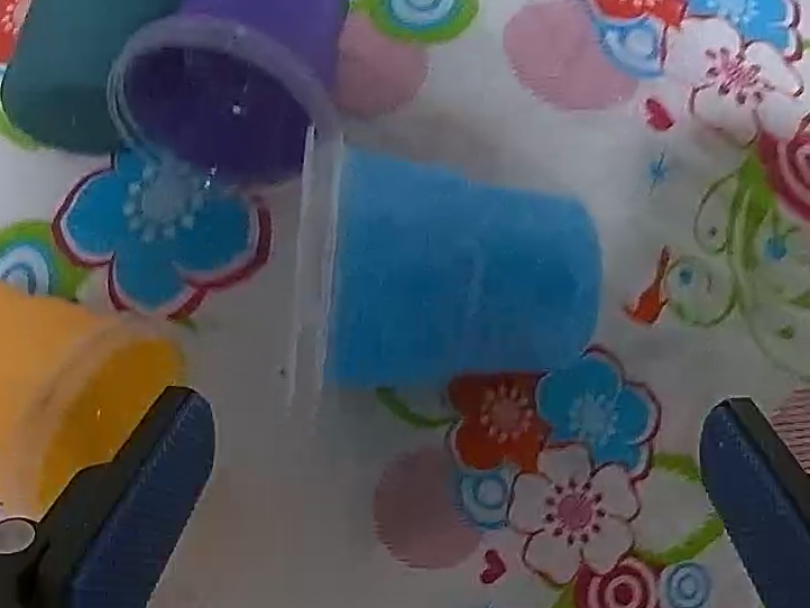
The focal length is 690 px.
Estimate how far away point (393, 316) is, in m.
0.167
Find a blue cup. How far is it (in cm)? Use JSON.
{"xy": [454, 274], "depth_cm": 17.1}
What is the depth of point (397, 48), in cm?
28.3
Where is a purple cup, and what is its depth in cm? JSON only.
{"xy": [230, 81], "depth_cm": 22.0}
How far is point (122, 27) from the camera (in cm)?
22.2
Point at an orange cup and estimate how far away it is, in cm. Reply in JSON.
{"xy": [37, 385], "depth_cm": 13.7}
